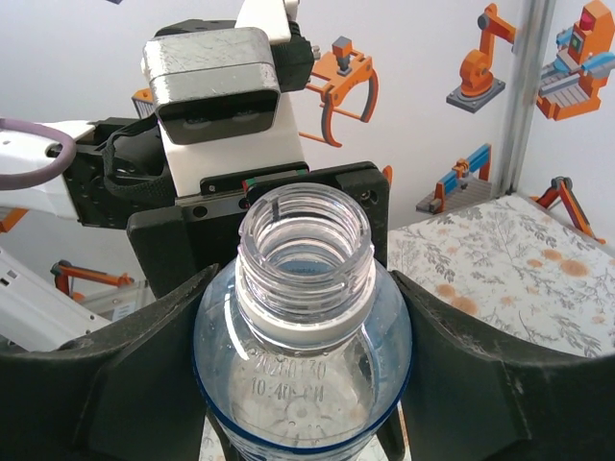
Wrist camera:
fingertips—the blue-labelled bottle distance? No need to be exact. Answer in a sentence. The gap is 6 cm.
